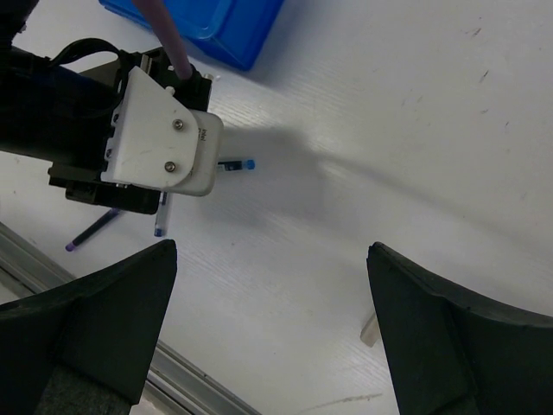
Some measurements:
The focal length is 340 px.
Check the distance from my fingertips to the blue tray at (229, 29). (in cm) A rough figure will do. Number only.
20
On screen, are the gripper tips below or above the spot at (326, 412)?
above
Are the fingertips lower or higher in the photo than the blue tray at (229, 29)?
lower
